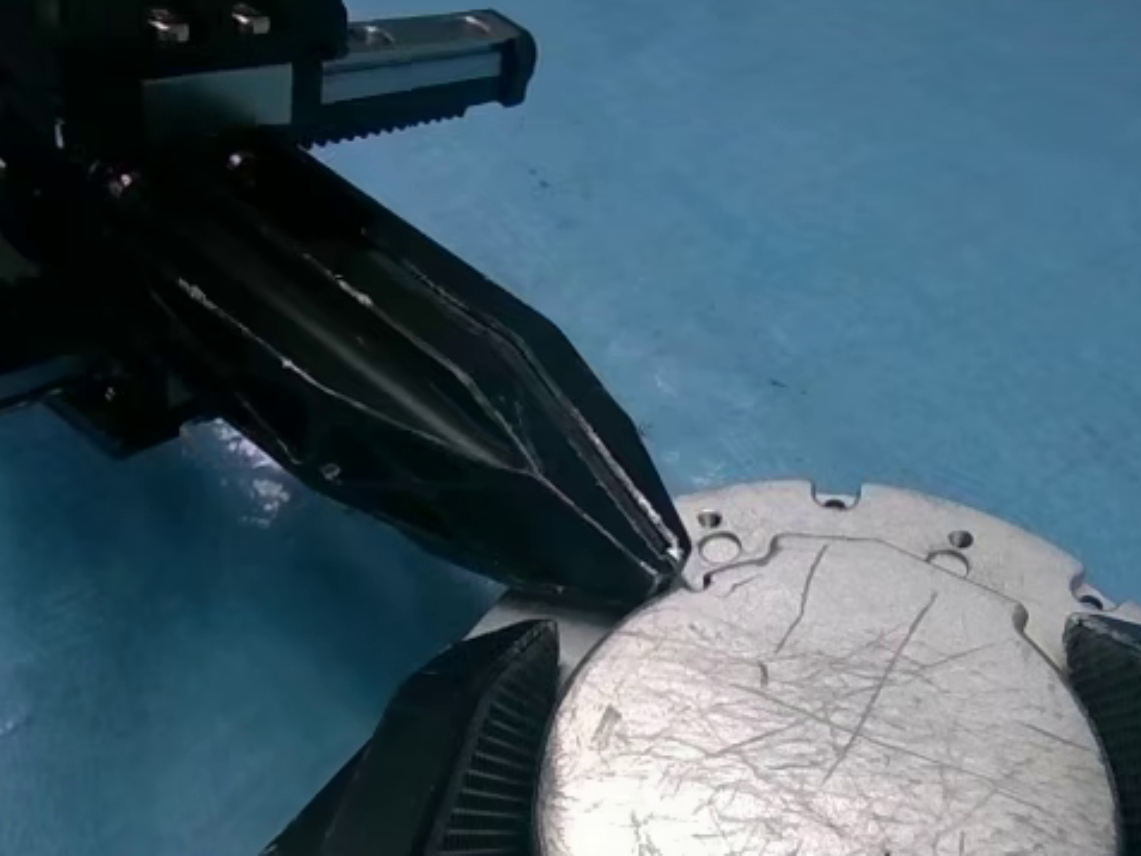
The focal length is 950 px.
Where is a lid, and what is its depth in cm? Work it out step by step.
Pixel: (824, 809)
Edges: (537, 824), (1113, 824)
Size in the image = 1113 - 537 = 576 px
True size: about 5.1 cm
Distance from the camera = focal length * true size / size in the image = 950 * 5.1 / 576 = 8.4 cm
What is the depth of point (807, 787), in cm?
8.5
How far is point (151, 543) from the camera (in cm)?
17.4
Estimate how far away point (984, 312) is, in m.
0.23
